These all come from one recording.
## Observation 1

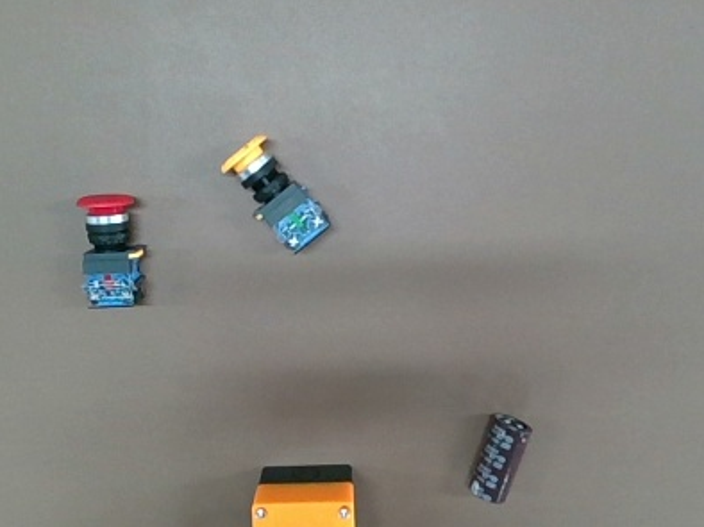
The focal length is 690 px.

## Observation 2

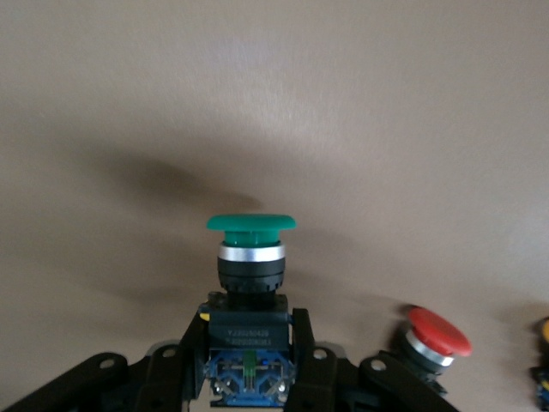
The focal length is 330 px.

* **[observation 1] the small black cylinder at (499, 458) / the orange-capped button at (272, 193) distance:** 256 mm.
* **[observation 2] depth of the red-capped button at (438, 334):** 193 mm.
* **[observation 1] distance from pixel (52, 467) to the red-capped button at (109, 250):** 185 mm.
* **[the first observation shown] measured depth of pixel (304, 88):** 491 mm.
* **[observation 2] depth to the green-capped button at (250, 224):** 138 mm.
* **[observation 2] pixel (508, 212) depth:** 212 mm.
